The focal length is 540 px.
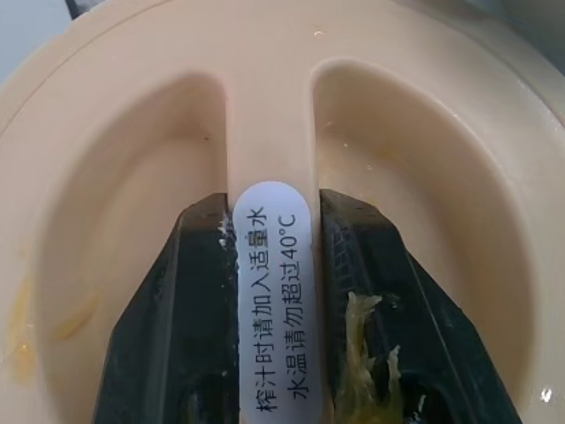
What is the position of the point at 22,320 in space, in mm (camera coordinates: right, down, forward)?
(-47, 20, 95)

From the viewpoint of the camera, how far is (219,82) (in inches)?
4.08

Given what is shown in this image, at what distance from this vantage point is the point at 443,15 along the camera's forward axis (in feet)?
0.36

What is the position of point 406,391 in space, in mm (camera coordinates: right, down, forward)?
(14, 20, 64)

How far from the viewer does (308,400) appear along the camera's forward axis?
8.5cm

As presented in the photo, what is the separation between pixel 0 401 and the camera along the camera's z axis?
90 millimetres

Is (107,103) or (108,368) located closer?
(108,368)

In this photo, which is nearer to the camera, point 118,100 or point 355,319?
point 355,319

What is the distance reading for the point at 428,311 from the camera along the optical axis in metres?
0.07

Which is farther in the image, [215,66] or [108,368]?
[215,66]

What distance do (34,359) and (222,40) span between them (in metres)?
0.07

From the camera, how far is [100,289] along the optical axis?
109 mm

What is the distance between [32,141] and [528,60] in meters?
0.10

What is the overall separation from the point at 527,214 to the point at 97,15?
0.303 feet

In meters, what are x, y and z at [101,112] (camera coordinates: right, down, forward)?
(-0.036, -0.020, 0.103)

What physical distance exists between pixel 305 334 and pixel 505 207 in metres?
0.04

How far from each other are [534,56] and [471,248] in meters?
0.04

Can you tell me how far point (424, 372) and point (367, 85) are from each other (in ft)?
0.20

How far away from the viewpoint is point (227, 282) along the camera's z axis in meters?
0.07

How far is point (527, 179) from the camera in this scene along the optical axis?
0.10 metres

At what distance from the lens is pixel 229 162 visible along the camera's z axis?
0.315 ft
